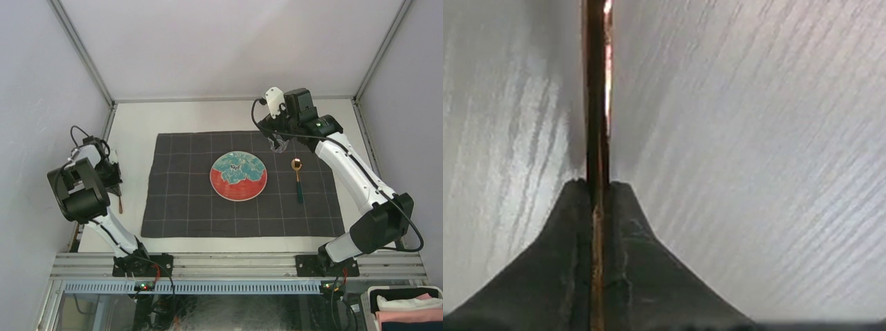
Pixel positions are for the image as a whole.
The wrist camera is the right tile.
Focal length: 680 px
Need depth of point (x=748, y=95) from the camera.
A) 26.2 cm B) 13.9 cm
B) 13.9 cm
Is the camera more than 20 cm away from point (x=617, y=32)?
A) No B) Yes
A) No
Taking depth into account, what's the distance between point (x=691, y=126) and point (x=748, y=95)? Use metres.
0.014 m
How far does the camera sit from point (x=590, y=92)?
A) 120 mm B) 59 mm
A) 120 mm
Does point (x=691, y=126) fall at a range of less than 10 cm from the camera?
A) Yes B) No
B) No
